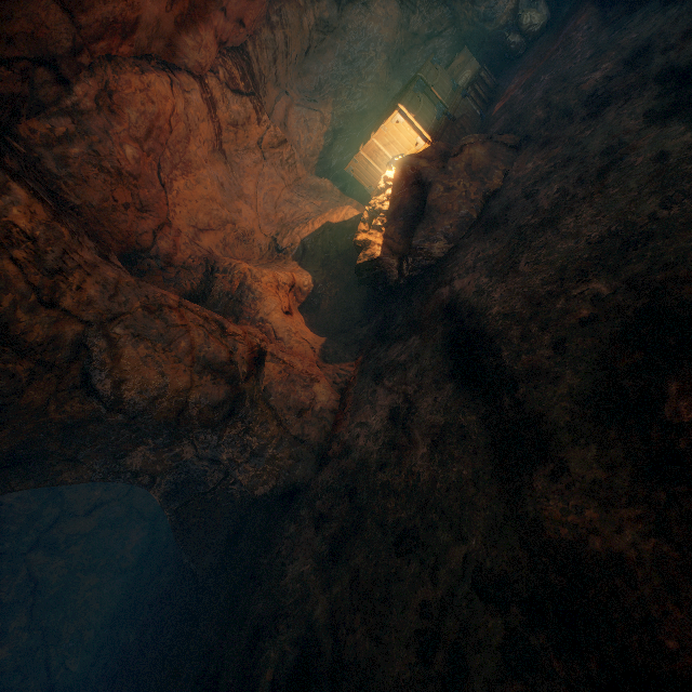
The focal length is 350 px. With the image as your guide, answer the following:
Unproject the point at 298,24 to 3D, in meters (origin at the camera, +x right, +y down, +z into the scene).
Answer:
(-1.09, -7.43, 7.99)

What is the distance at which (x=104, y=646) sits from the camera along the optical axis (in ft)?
25.0

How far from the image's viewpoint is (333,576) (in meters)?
3.49

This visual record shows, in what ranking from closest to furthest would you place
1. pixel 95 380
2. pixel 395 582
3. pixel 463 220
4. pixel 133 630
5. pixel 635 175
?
1. pixel 395 582
2. pixel 635 175
3. pixel 95 380
4. pixel 463 220
5. pixel 133 630

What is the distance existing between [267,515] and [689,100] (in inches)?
265

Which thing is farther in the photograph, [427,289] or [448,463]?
[427,289]

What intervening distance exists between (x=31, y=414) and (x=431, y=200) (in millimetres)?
6101

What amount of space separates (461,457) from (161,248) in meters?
5.51

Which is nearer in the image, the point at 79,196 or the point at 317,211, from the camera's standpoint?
the point at 79,196

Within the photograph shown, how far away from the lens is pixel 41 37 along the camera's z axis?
11.5 feet

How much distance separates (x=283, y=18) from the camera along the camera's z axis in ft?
25.1

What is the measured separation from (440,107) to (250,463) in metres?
7.74

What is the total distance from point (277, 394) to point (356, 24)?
9692 millimetres

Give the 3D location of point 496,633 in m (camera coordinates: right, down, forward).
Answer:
(0.94, 1.78, 2.15)

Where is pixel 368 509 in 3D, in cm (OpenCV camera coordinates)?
(23, 173, 364)

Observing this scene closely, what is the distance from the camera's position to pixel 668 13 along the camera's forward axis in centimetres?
452

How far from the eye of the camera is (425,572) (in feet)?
8.98

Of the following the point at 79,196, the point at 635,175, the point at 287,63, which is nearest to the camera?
the point at 635,175

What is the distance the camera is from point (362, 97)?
9102 millimetres

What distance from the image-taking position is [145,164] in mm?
5258

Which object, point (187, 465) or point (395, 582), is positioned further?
point (187, 465)

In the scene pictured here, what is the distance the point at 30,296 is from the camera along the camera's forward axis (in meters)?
3.36

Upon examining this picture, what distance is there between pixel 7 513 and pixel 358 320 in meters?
10.0
